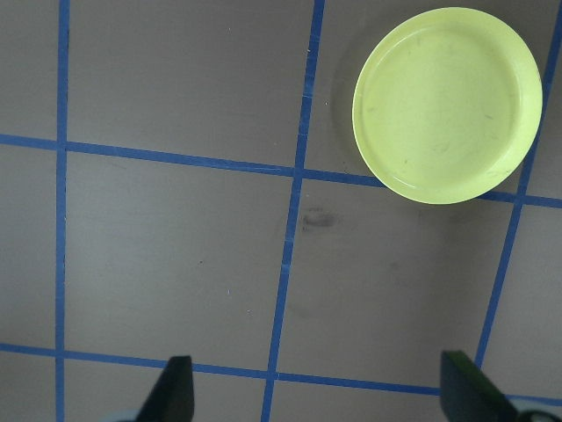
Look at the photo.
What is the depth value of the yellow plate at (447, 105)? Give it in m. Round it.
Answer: 0.41 meters.
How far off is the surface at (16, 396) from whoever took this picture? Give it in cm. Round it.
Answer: 48 centimeters.
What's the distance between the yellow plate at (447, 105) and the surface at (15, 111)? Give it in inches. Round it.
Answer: 17 inches.
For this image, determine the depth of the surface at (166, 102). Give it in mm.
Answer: 410 millimeters.
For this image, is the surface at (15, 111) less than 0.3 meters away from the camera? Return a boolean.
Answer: False
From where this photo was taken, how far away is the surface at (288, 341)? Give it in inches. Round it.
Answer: 18 inches.
